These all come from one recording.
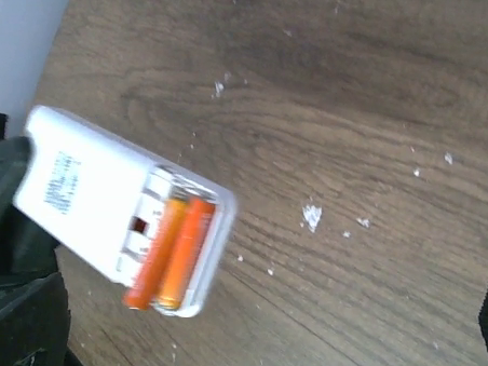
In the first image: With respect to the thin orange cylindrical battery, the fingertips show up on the right side of the frame.
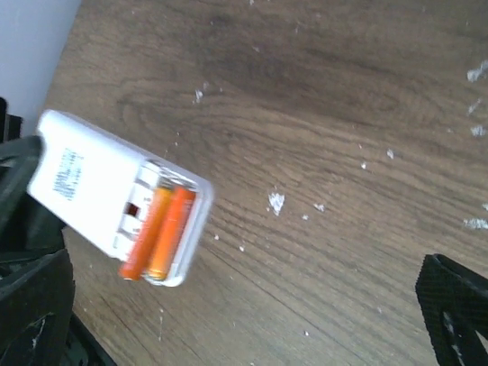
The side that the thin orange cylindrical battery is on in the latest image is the left.
